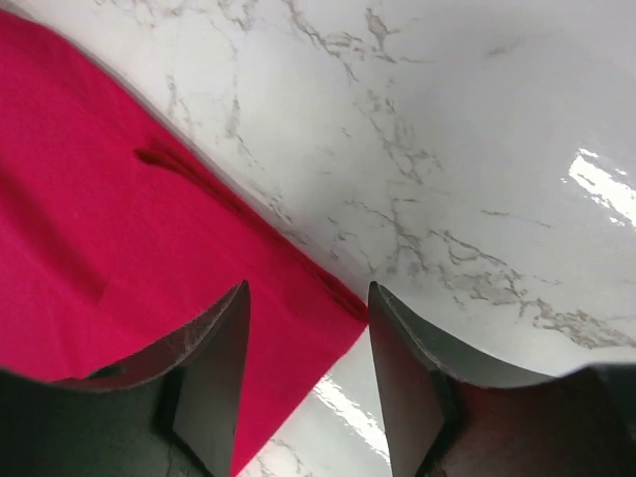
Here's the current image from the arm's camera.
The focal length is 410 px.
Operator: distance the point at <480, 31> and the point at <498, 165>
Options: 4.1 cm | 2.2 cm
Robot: 4.1 cm
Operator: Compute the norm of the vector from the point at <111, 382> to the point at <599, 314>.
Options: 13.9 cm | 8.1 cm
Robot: 13.9 cm
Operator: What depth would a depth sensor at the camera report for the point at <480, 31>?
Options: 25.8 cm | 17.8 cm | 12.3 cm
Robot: 12.3 cm
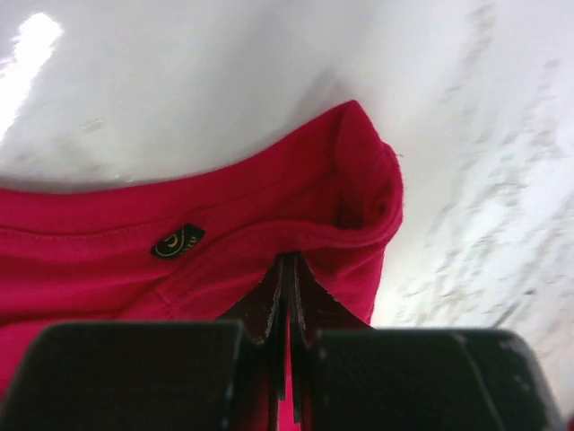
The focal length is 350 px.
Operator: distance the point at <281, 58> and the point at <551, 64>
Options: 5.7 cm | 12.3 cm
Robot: 12.3 cm
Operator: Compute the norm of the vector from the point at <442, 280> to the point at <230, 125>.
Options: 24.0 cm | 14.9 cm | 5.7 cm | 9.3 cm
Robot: 14.9 cm
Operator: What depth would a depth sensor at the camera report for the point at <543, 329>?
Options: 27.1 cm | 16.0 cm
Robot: 27.1 cm
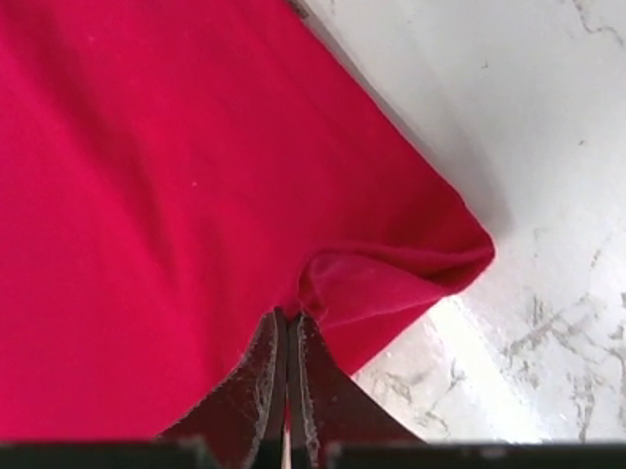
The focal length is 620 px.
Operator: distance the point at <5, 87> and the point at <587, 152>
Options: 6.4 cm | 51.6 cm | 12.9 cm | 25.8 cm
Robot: 25.8 cm
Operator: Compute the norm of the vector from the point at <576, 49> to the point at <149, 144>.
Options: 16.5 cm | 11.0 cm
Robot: 16.5 cm
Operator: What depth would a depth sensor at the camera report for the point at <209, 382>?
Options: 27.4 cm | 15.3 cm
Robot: 27.4 cm
